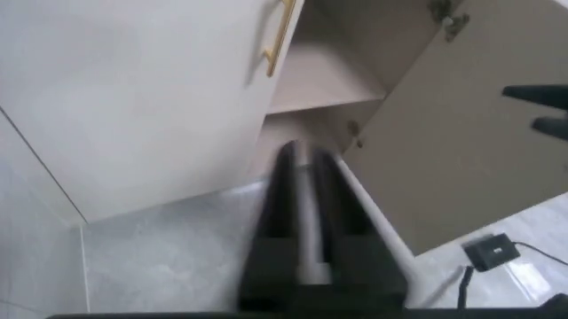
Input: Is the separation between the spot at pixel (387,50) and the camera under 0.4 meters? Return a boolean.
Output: false
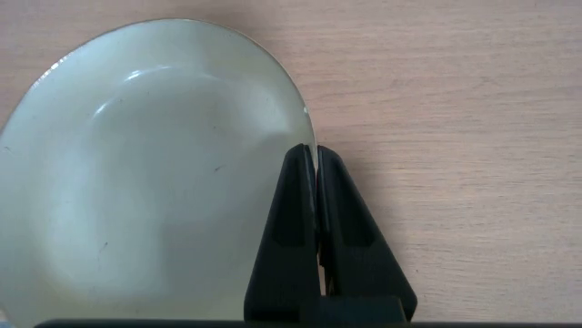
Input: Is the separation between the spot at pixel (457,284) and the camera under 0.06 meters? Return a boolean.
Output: false
